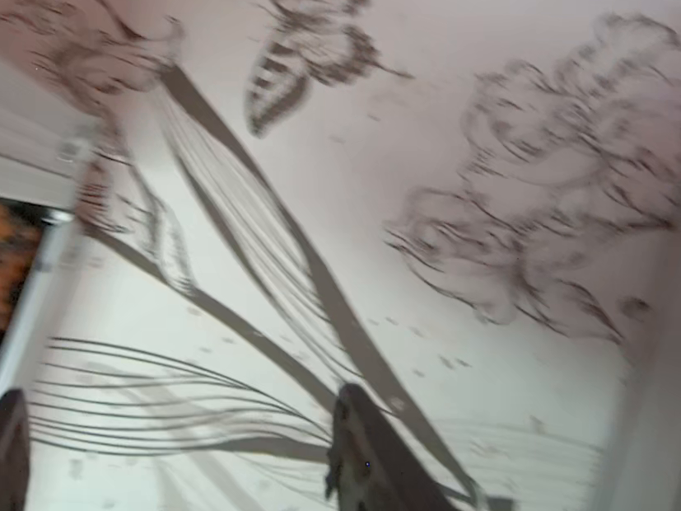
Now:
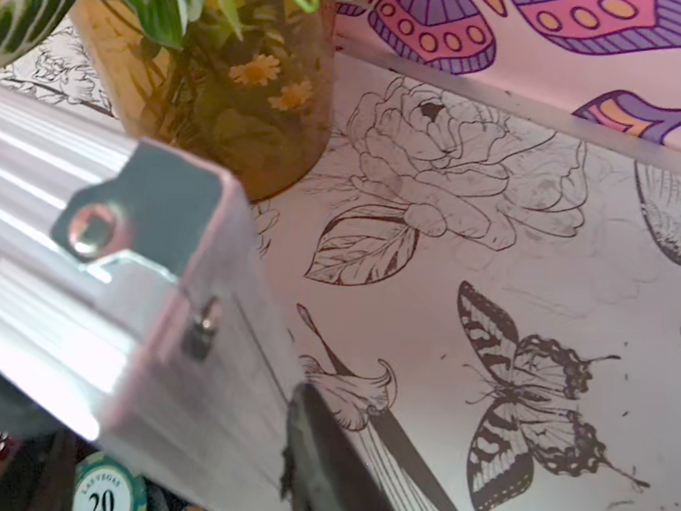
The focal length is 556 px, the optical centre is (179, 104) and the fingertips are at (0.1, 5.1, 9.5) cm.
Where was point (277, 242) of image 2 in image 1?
out of view
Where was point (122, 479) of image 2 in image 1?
out of view
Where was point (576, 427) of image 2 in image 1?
[353, 39]
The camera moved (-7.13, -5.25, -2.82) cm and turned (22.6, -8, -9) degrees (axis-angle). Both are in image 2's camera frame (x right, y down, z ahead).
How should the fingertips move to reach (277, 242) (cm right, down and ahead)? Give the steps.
In image 1: out of view, so can't triangulate
Estimated depth ≈ 33.4 cm
Right of the camera ≈ 5.9 cm
Down from the camera ≈ 7.8 cm
From the fingertips = (right, down, depth) - fingertips = (5.9, 7.8, 33.4) - (0.1, 5.1, 9.5) = (5.8, 2.7, 23.9) cm
Between the fingers? no
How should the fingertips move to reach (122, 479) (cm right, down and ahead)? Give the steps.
In image 1: out of view, so can't triangulate
Estimated depth ≈ 24.3 cm
Right of the camera ≈ -2.5 cm
Down from the camera ≈ 15.3 cm
From the fingertips = (right, down, depth) - fingertips = (-2.5, 15.3, 24.3) - (0.1, 5.1, 9.5) = (-2.6, 10.2, 14.8) cm
Between the fingers? no
